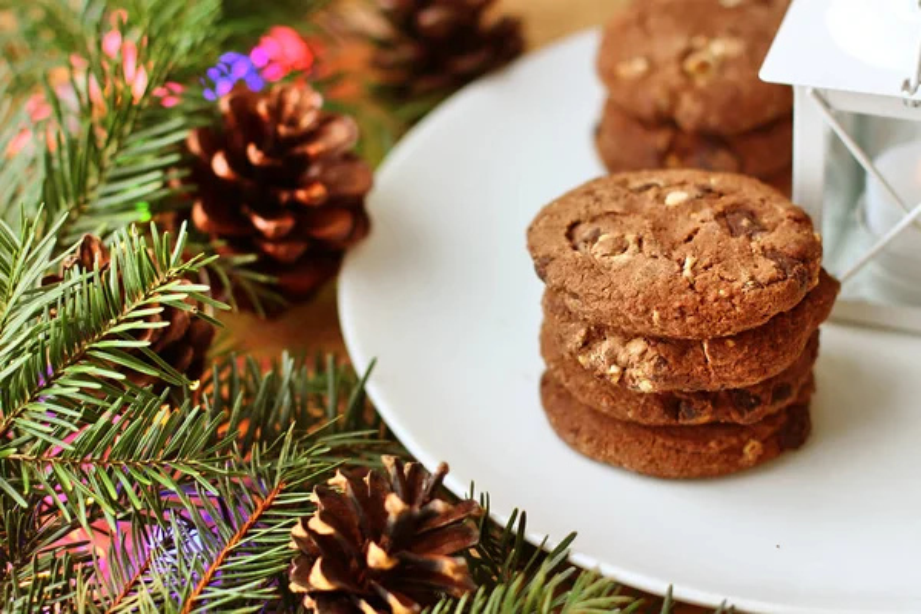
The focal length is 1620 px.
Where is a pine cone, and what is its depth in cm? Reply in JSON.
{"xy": [281, 184], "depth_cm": 43.9}
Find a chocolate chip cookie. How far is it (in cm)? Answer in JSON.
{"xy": [676, 254], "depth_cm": 37.6}
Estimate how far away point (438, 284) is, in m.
0.462
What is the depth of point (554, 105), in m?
0.526
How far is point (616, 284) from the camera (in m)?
0.370
